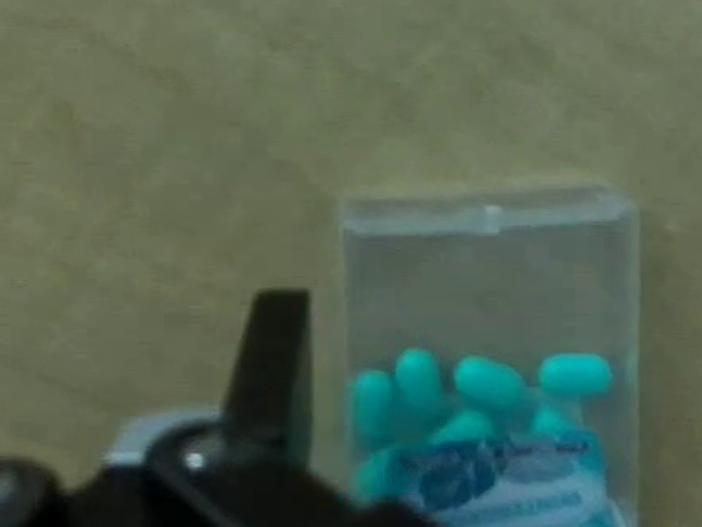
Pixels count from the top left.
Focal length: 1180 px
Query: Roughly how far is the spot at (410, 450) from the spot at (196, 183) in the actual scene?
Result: around 0.051 m
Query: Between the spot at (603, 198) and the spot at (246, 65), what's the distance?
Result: around 0.057 m
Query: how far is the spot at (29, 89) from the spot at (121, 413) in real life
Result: around 0.054 m
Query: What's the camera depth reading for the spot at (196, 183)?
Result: around 0.177 m
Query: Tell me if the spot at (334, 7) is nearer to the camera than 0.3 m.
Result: yes
